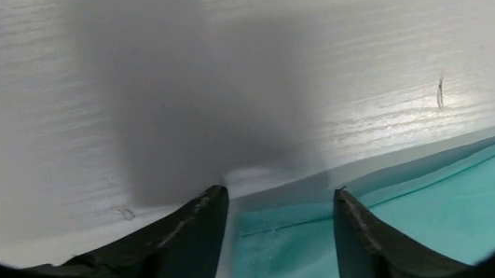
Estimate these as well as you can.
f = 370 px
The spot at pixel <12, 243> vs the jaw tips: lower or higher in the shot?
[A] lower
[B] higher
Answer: A
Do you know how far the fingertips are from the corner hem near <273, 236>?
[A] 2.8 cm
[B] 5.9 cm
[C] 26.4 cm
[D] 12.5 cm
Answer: A
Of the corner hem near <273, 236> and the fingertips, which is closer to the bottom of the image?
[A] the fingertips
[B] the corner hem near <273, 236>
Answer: B
